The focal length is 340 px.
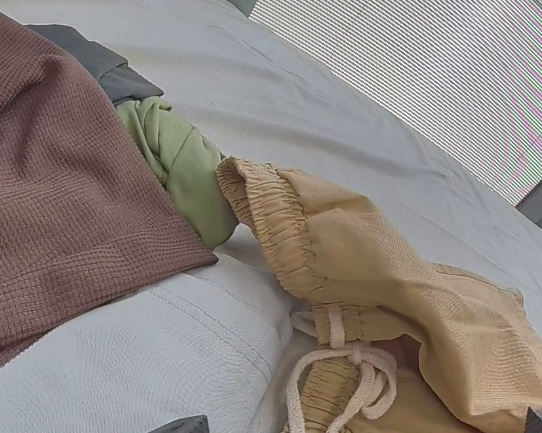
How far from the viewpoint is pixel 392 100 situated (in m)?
1.13

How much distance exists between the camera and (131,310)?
14.9cm

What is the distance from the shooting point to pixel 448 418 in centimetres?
17.1

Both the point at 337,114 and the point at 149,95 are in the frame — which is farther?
the point at 337,114

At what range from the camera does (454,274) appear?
37.1 centimetres

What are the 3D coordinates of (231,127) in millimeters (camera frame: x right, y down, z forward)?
(-45, -98, 380)

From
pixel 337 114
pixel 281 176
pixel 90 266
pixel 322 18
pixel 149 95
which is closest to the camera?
pixel 90 266

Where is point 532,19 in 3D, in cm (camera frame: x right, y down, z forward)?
(84.6, -72.1, 86.0)

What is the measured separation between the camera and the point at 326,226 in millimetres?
185

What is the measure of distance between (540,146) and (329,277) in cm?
139.9

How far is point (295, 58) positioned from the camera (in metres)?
0.86

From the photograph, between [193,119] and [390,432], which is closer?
[390,432]

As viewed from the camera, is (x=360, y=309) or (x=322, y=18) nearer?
(x=360, y=309)

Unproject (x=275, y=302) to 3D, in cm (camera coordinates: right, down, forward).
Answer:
(0.2, 5.3, 20.6)

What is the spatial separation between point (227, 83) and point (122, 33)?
16.0cm

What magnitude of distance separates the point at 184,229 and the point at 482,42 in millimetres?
1222

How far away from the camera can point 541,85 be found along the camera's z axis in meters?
0.96

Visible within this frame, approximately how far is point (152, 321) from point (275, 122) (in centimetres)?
32.7

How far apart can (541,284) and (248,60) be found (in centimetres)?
73.4

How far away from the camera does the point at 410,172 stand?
0.59 metres

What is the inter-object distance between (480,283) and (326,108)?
419 mm

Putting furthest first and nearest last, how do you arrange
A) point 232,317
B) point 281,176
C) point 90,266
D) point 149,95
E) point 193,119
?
point 193,119 > point 149,95 > point 281,176 > point 232,317 > point 90,266

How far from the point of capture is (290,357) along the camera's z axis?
197mm
